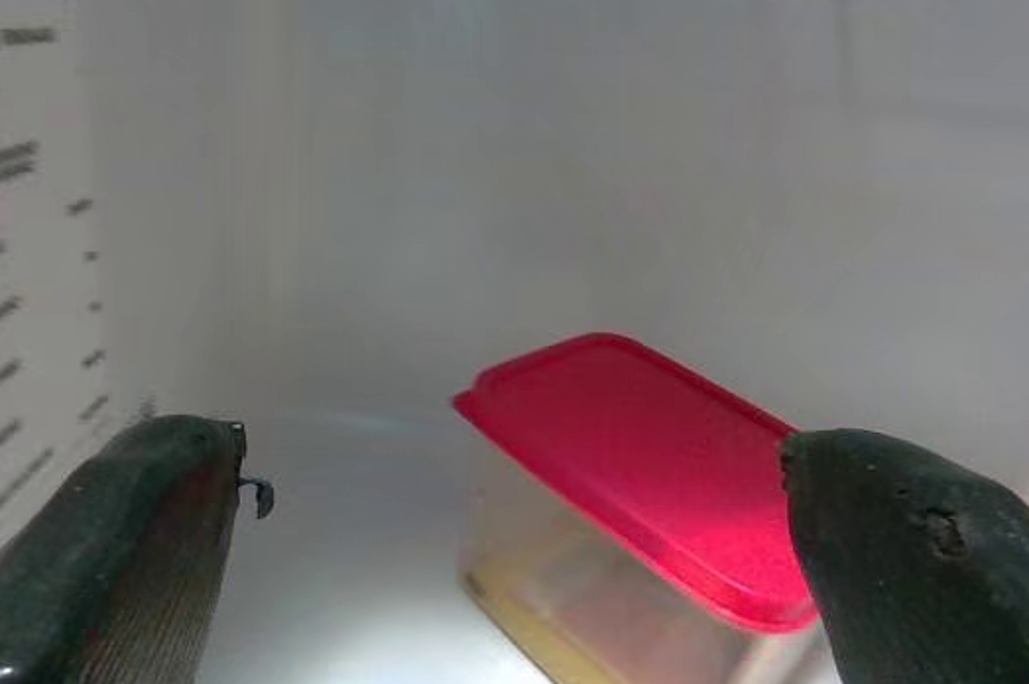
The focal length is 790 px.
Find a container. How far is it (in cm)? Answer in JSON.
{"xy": [632, 555], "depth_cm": 16.7}
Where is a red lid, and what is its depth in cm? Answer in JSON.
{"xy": [640, 441], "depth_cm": 18.7}
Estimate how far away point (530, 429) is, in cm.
18.7
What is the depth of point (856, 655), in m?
0.082
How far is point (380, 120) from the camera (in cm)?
23.1
